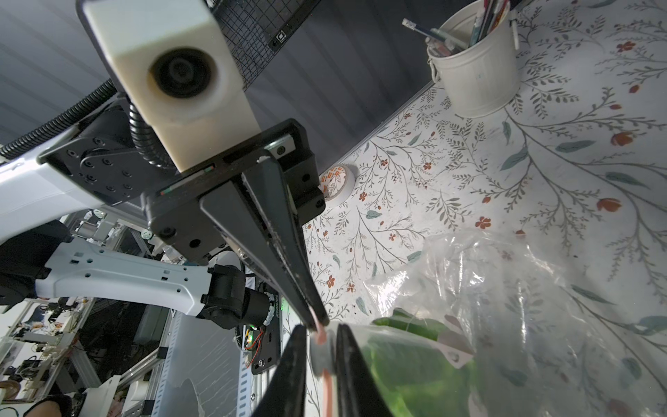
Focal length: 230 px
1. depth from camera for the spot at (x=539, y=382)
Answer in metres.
Roughly 0.211 metres.
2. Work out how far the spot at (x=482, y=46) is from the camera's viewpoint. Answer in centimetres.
Roughly 28.4 centimetres.
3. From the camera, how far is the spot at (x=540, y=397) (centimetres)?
Roughly 20.7 centimetres.
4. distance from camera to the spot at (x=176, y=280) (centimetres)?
Roughly 37.2 centimetres.
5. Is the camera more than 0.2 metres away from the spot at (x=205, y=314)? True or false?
True.
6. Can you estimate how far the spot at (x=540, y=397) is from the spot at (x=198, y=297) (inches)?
Roughly 17.0 inches.
